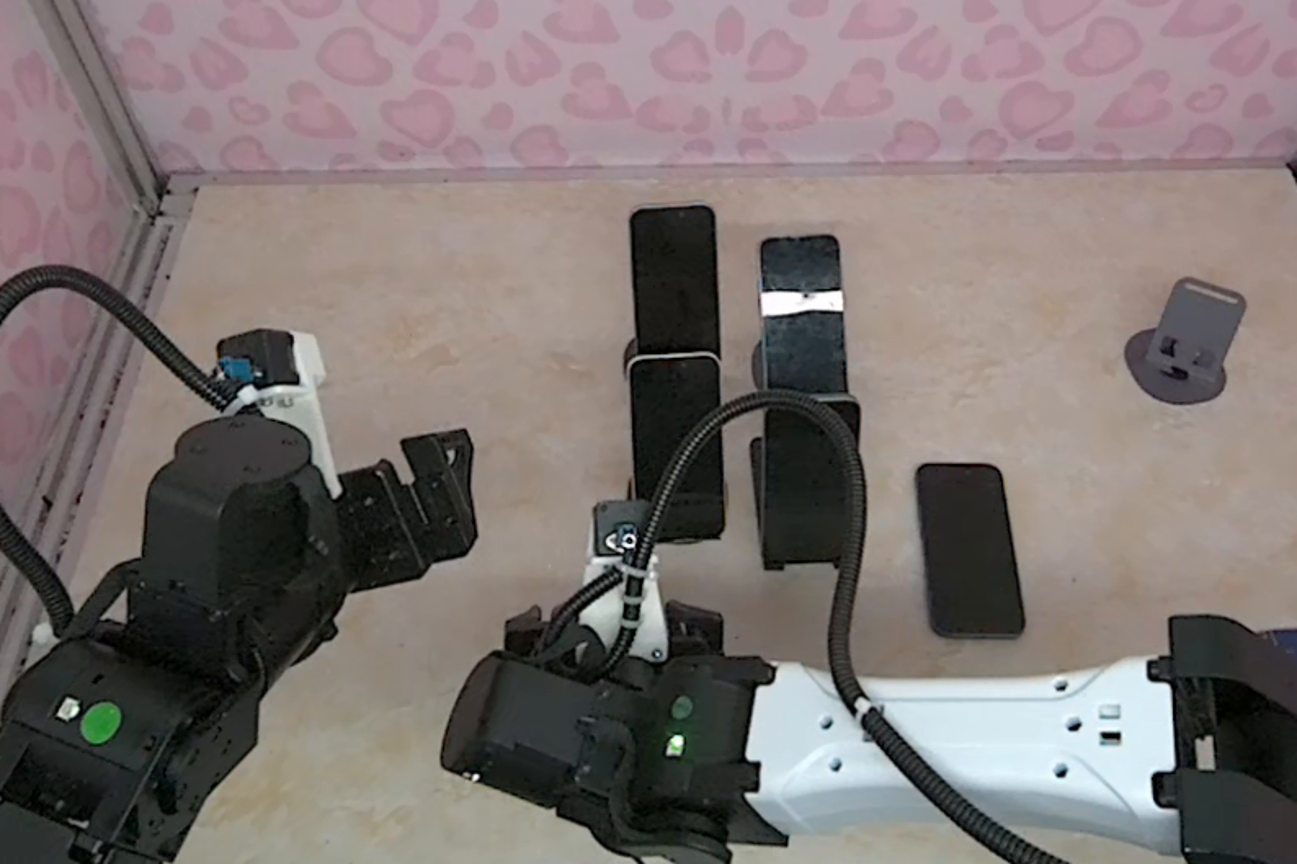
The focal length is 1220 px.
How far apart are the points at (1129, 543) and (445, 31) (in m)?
0.740
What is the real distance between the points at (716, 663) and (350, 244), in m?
0.737
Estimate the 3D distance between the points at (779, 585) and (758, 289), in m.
0.241
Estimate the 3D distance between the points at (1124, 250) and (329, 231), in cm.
77.3
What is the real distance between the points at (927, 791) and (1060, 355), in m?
0.681
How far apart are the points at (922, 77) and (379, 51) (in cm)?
51.7
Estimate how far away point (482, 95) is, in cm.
118.9
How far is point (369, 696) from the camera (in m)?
0.894
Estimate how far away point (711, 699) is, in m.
0.559
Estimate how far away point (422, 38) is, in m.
1.135
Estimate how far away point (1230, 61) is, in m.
1.175
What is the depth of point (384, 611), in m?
0.937
